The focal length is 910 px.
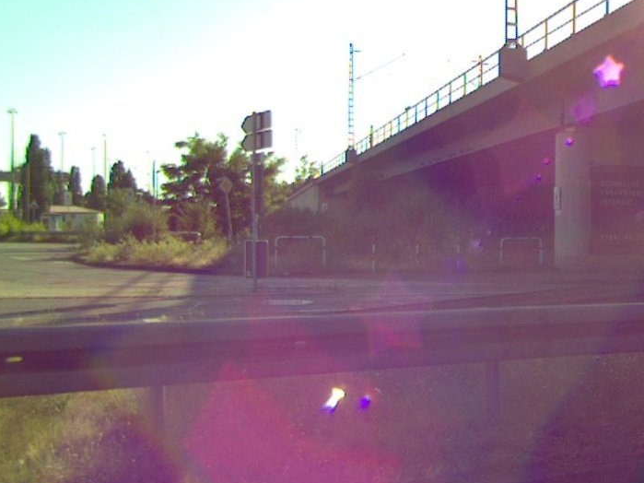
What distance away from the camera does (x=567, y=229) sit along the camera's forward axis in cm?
2947

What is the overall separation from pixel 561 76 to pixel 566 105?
4.89 feet

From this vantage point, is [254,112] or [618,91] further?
[618,91]

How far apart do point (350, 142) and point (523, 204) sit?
51.0ft

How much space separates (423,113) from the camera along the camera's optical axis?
4480 centimetres

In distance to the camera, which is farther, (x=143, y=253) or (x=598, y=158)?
(x=143, y=253)

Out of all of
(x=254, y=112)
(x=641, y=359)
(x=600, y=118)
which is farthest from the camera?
(x=600, y=118)

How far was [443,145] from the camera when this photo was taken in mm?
49929

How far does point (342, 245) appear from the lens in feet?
109

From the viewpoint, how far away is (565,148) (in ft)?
96.8

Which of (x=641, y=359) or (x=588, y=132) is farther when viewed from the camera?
(x=588, y=132)

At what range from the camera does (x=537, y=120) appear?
112 feet

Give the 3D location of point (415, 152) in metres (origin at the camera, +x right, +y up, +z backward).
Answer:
(5.99, 5.44, -57.94)

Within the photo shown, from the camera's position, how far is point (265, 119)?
61.9ft

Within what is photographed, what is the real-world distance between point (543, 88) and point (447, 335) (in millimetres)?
30326

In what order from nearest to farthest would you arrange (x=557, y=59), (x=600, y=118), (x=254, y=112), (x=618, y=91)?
(x=254, y=112)
(x=618, y=91)
(x=557, y=59)
(x=600, y=118)

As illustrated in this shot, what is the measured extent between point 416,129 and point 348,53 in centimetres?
2209

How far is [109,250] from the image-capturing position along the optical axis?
3256cm

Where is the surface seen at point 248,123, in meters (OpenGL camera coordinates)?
(-1.44, 2.31, -19.19)

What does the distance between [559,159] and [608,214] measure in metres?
2.46

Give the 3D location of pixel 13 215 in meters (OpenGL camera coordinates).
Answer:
(-25.41, 2.23, -83.38)

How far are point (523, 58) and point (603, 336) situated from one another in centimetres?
2481

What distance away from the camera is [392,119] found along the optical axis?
176ft
